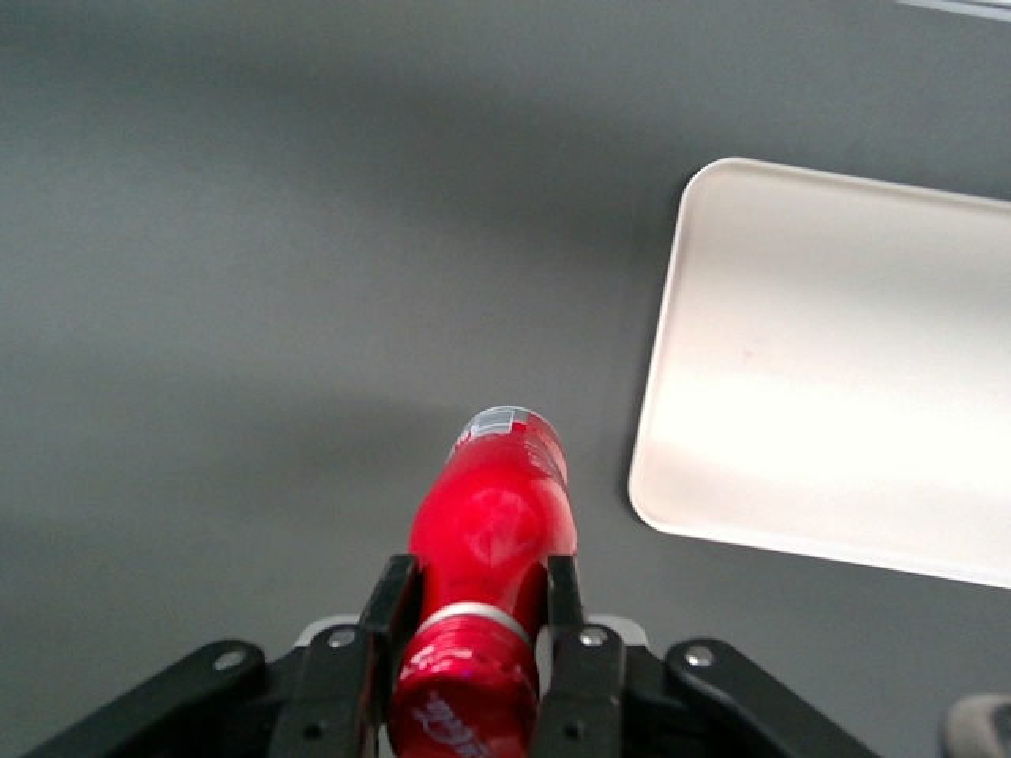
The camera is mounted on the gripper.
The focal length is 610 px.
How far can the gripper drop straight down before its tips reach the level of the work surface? 0.291 m
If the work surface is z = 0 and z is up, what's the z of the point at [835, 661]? 0.000 m
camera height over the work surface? 0.441 m
